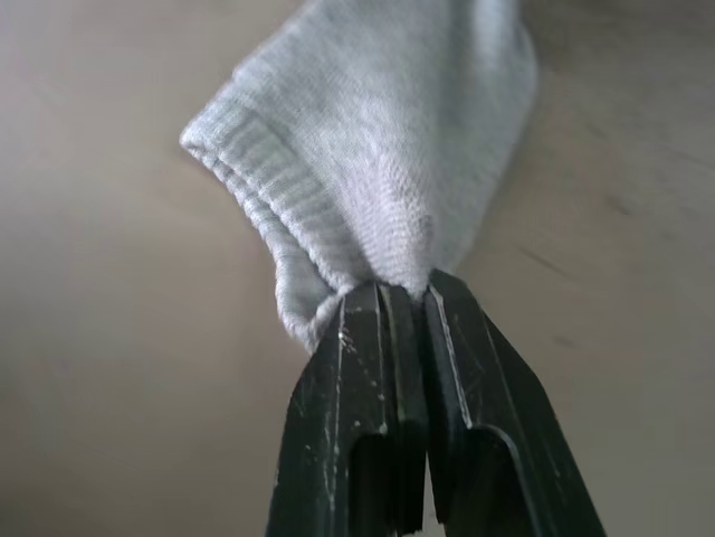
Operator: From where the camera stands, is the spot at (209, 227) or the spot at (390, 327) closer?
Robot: For the spot at (209, 227) versus the spot at (390, 327), closer to the camera is the spot at (390, 327).
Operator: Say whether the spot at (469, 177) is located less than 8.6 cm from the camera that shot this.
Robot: Nope.
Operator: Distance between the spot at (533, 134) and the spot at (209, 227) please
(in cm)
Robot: In the real scene, the spot at (533, 134) and the spot at (209, 227) are separated by 10.7 cm, point to point.
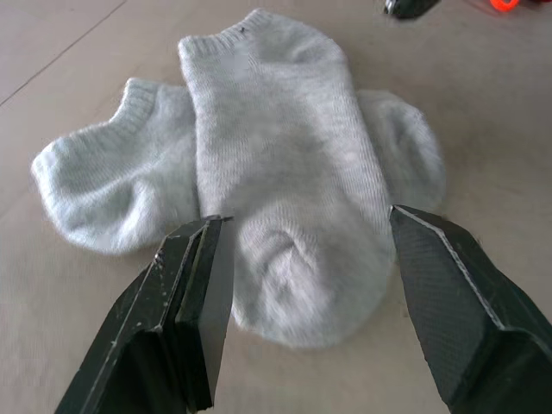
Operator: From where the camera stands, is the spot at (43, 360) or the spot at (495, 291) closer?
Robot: For the spot at (43, 360) versus the spot at (495, 291), closer to the camera is the spot at (495, 291).
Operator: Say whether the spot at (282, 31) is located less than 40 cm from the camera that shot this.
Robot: Yep.
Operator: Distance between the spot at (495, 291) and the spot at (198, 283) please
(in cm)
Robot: In the real scene, the spot at (495, 291) and the spot at (198, 283) are separated by 5.5 cm, point to point.
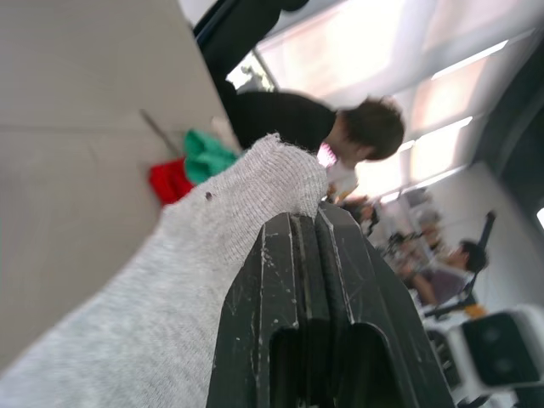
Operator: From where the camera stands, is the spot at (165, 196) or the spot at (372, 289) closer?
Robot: For the spot at (165, 196) versus the spot at (372, 289), closer to the camera is the spot at (372, 289).
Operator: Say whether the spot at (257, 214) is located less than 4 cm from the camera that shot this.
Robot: Nope.
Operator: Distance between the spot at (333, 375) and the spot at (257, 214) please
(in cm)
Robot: In the real scene, the spot at (333, 375) and the spot at (257, 214) are separated by 5.2 cm, point to point.
